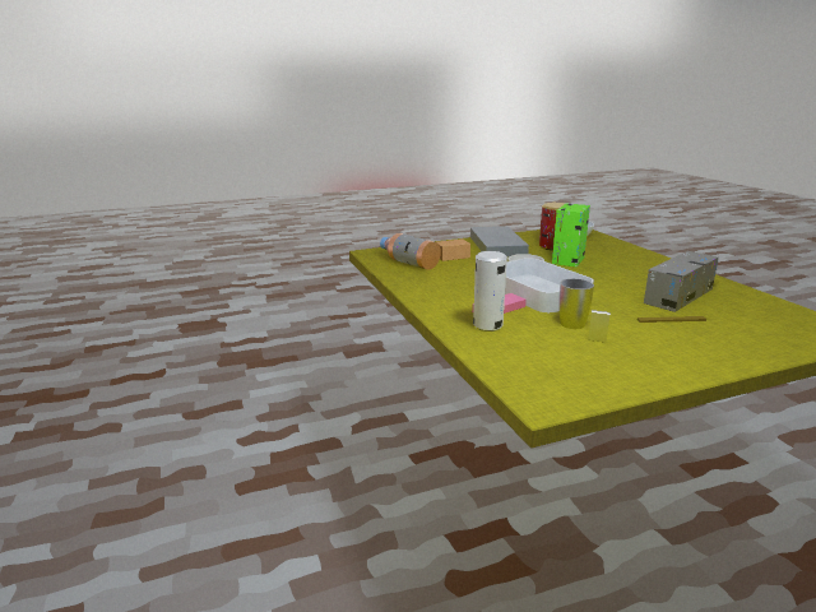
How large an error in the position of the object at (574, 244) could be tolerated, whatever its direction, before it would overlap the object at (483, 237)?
6.9cm

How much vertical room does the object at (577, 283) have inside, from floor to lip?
7.3cm

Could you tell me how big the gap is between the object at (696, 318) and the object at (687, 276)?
3.0cm

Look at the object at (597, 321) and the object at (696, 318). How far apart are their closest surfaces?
11.5cm

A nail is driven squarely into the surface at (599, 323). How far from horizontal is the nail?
0°

